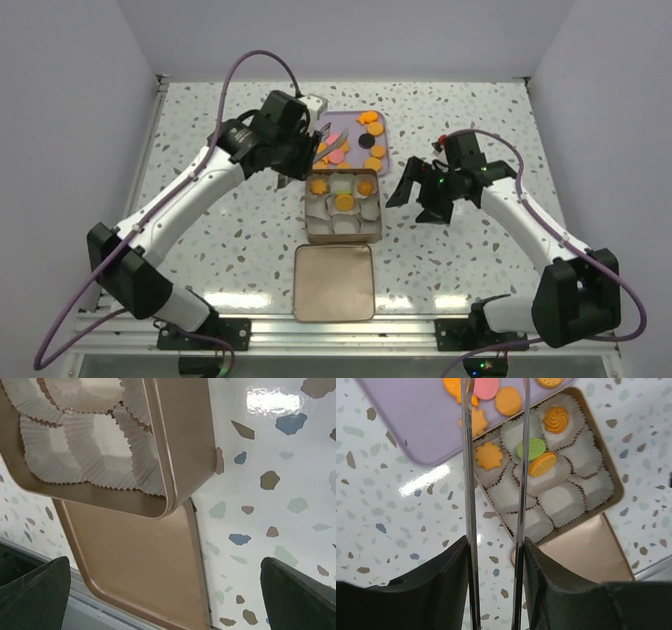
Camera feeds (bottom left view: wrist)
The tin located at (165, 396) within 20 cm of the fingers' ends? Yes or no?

Yes.

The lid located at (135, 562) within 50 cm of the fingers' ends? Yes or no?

Yes.

